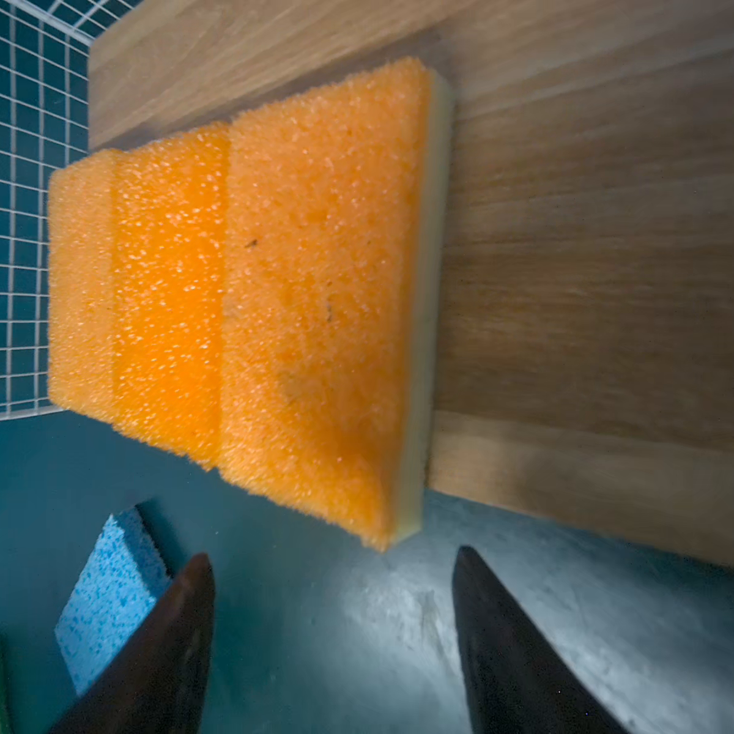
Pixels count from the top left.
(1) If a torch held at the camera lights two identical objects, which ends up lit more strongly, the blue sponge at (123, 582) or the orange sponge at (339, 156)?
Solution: The orange sponge
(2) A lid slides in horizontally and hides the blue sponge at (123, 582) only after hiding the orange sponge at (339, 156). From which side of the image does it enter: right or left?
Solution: Right
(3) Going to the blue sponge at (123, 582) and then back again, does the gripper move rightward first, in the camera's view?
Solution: No
